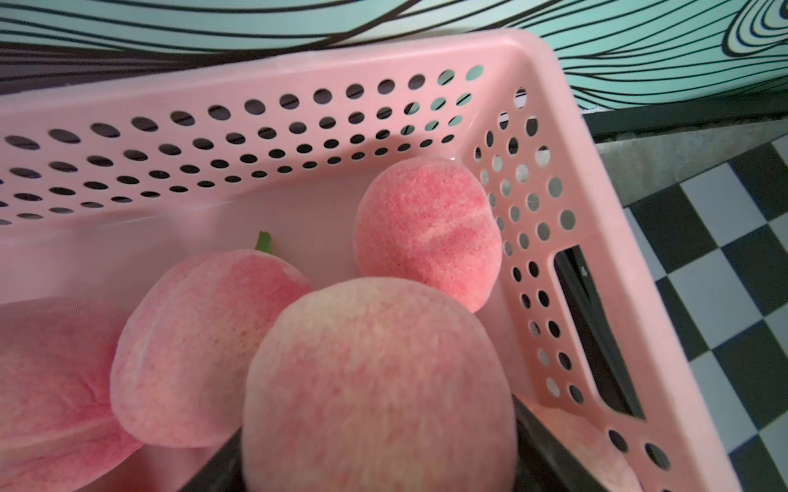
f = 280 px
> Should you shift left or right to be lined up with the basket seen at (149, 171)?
Left
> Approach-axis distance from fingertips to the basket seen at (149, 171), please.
~75 mm
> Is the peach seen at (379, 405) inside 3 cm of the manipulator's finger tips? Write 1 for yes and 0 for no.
0
